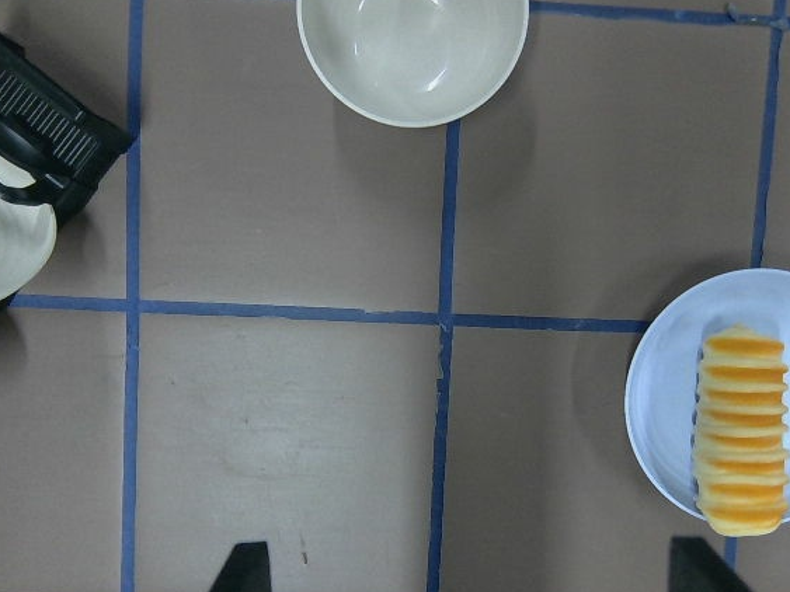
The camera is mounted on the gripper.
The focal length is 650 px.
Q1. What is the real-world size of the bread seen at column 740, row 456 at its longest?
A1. Roughly 0.153 meters at its longest.

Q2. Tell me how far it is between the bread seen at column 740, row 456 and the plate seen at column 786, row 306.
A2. They're about 0.128 meters apart.

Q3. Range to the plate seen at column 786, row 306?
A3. Its depth is about 0.507 meters.

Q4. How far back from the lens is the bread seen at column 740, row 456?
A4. 0.468 meters or so.

